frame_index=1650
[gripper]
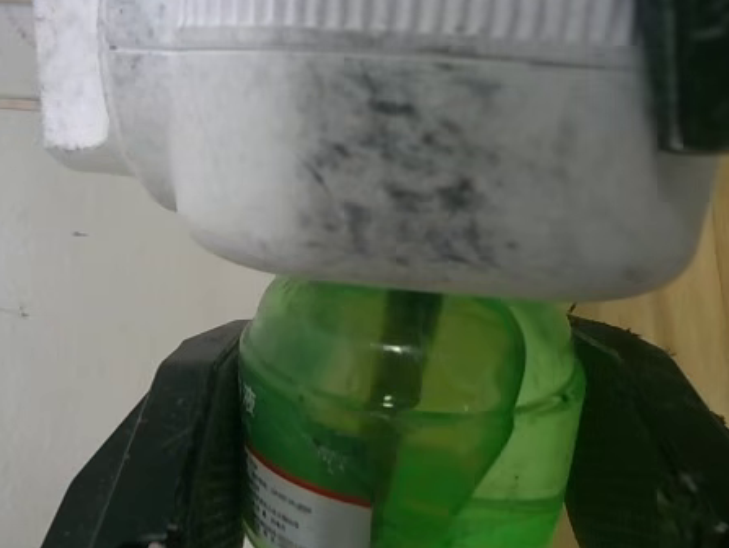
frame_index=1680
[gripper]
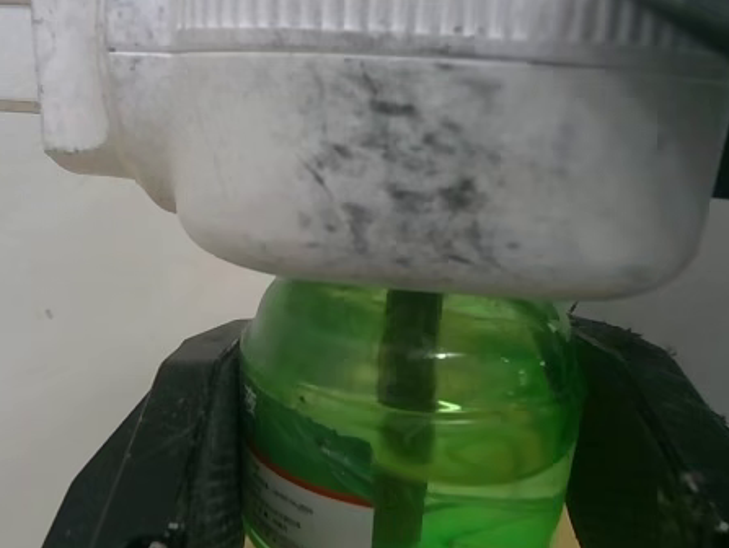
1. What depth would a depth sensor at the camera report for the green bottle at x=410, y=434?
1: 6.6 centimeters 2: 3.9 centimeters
1
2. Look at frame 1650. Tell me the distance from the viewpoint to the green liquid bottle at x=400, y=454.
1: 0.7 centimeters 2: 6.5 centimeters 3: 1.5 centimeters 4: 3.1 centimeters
2
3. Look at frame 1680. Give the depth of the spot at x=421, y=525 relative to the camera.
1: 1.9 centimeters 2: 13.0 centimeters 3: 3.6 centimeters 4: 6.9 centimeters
4
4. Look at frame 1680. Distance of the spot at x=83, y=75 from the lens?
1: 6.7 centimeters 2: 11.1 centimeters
1
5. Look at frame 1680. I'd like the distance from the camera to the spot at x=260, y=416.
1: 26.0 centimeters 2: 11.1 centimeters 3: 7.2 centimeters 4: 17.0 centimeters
3
